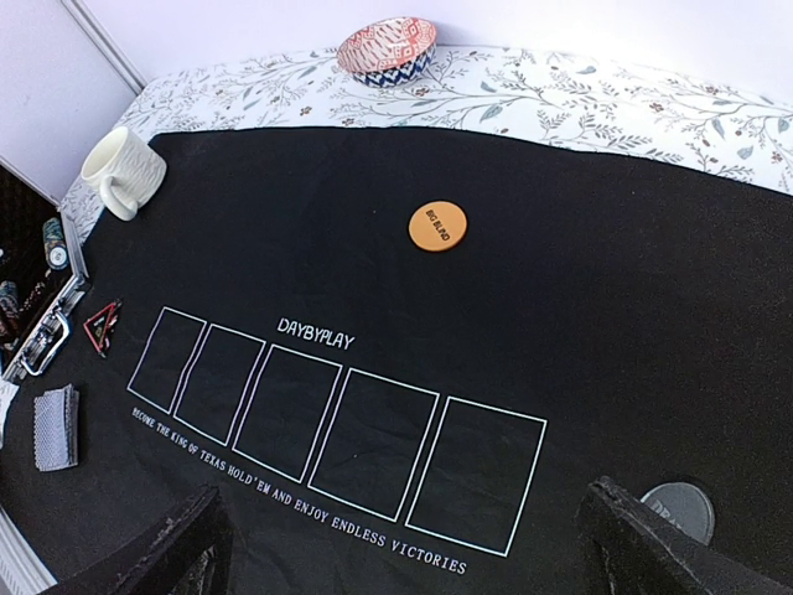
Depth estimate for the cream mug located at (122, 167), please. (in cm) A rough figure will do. 43 centimeters
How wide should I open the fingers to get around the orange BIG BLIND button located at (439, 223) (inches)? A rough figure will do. 2 inches
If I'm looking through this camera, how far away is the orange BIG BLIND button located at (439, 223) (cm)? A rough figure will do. 35 centimeters
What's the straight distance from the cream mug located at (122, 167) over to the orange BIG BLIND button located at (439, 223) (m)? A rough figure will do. 0.40 meters
